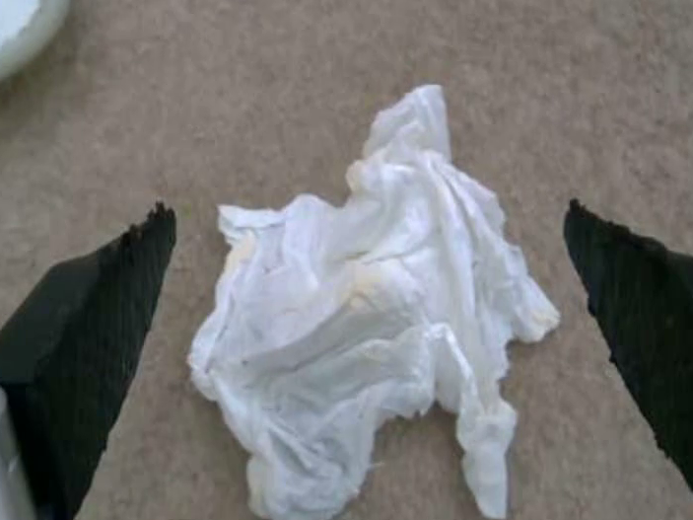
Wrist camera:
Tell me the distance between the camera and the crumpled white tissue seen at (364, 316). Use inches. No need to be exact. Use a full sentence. Relative to the camera, the crumpled white tissue seen at (364, 316) sits at a depth of 6 inches.
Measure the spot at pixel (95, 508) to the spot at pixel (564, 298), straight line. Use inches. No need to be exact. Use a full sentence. The real-world distance between the spot at pixel (95, 508) and the spot at pixel (564, 298) is approximately 7 inches.
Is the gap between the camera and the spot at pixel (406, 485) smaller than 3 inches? No.
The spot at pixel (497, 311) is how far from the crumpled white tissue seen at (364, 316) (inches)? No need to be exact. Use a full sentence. The crumpled white tissue seen at (364, 316) and the spot at pixel (497, 311) sit about 2 inches from each other.
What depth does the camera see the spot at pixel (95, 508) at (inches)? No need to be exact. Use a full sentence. The camera is separated from the spot at pixel (95, 508) by 6 inches.
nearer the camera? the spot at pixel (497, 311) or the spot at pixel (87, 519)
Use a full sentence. From the camera's viewpoint, the closer of the spot at pixel (497, 311) and the spot at pixel (87, 519) is the spot at pixel (87, 519).
